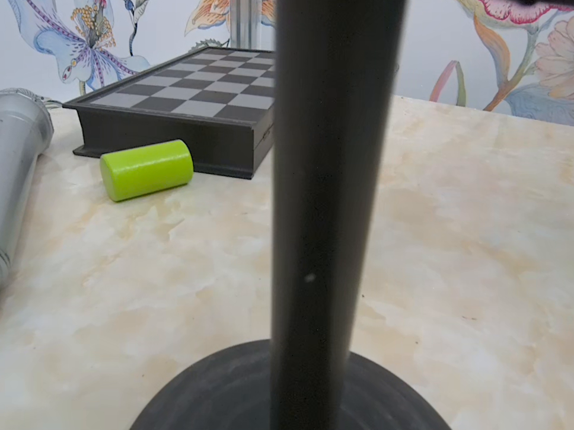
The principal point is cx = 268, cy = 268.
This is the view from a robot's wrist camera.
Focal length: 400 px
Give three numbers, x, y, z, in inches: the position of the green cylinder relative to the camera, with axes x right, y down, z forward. (-3.1, -2.3, 10.6)
